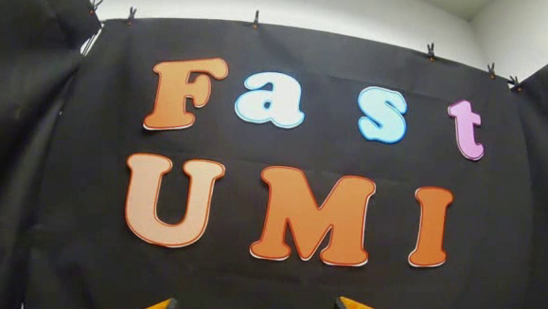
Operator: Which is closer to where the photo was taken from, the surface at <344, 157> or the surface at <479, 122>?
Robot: The surface at <344, 157>.
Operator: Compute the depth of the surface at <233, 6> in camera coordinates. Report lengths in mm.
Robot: About 1657 mm.
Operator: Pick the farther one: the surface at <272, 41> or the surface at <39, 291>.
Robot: The surface at <272, 41>.
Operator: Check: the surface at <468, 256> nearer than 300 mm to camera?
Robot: No.
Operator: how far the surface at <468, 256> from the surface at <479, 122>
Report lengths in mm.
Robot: About 612 mm.
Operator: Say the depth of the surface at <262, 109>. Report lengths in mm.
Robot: About 957 mm.
